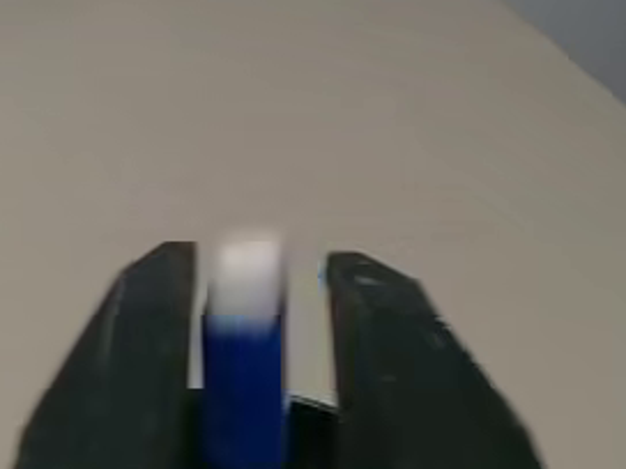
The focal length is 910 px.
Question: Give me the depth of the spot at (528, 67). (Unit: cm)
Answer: 73 centimetres

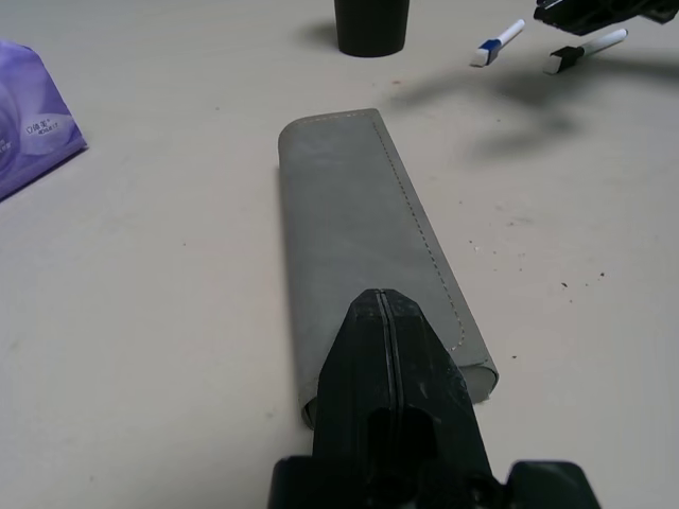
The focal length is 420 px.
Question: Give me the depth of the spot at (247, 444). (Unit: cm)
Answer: 13 centimetres

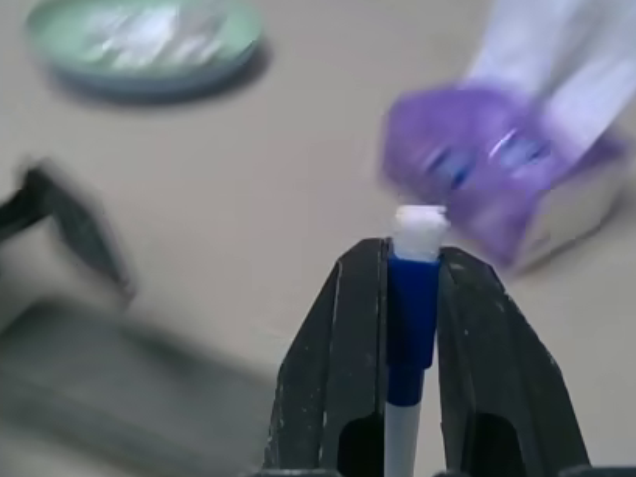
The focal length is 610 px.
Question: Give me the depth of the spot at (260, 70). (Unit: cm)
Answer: 51 centimetres

